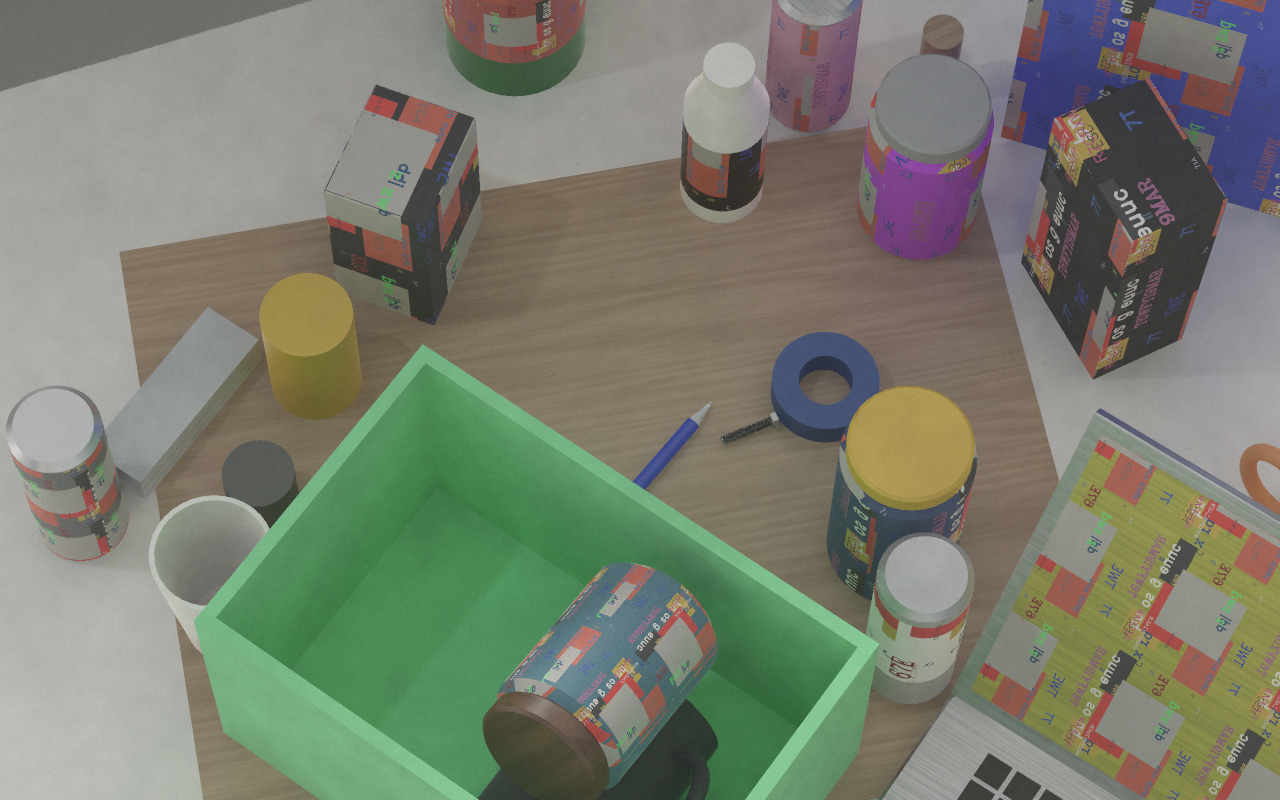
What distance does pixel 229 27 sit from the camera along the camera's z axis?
88.37 inches

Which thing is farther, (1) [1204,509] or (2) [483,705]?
(2) [483,705]

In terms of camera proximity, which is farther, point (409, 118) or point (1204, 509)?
point (409, 118)

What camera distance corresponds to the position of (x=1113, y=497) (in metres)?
1.950

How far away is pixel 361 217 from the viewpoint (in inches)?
81.20

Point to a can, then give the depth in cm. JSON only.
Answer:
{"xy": [919, 616], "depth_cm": 193.7}

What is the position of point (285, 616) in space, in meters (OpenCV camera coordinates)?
(-0.197, 0.120, 1.995)

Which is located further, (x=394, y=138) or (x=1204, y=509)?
(x=394, y=138)

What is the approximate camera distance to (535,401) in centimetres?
213.6

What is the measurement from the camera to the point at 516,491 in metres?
2.029

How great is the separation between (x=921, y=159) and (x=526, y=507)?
30.3 cm

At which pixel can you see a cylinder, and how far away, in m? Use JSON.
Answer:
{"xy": [311, 345], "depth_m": 2.055}

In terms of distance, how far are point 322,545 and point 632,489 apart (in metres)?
0.182

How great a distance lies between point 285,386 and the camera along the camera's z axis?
2.098m

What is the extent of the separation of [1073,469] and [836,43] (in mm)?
321

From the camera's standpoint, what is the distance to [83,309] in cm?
215.9

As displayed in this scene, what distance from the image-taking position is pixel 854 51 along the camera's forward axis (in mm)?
2155

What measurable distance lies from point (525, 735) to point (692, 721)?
0.134m

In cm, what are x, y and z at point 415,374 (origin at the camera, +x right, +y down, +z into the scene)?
(-12.2, -1.4, 195.4)
